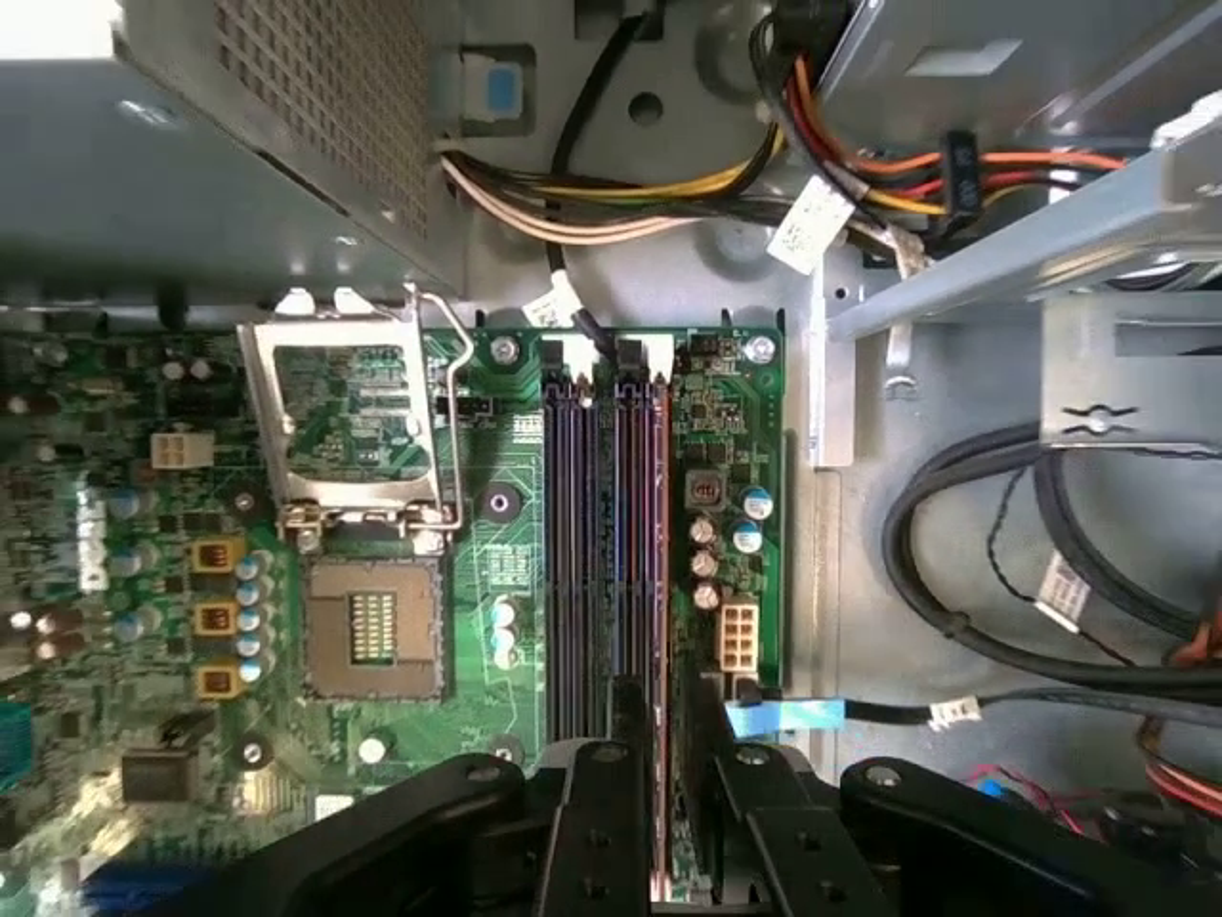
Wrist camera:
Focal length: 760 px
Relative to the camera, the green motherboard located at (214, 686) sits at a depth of 8.5 inches.
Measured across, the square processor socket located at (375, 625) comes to 1.6 inches.
